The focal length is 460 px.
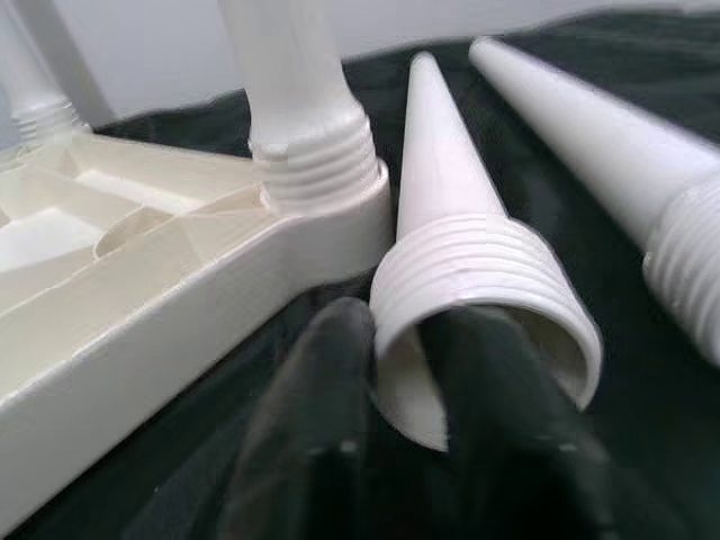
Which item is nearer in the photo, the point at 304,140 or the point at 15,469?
the point at 15,469

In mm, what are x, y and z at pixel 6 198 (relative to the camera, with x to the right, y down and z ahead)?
(-256, -47, 327)

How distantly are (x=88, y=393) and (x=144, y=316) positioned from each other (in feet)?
0.076

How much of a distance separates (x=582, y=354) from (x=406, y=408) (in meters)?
0.036

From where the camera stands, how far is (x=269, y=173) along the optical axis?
6.21 inches

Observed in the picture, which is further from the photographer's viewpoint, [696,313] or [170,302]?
[170,302]

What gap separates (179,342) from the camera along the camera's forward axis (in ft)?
0.442

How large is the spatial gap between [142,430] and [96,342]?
0.109 ft

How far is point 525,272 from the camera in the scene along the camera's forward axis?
3.34 inches

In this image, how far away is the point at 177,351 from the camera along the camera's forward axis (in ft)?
0.443

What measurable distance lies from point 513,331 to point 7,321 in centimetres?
15.0

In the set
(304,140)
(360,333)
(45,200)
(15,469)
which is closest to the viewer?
(360,333)

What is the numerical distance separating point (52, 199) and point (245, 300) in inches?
10.64

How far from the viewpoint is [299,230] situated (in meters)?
0.159

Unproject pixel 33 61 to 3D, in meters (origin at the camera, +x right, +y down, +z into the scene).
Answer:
(-0.274, -0.169, 0.380)

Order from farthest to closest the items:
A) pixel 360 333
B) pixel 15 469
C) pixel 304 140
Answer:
pixel 304 140 > pixel 15 469 > pixel 360 333

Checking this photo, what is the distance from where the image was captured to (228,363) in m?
0.149

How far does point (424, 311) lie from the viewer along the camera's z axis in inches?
3.17

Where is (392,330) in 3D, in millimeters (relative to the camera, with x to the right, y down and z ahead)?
(6, 12, 84)

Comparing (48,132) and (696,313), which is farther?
(48,132)

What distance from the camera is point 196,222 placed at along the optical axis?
0.563 ft

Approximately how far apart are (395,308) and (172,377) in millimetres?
84

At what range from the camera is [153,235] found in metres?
0.161
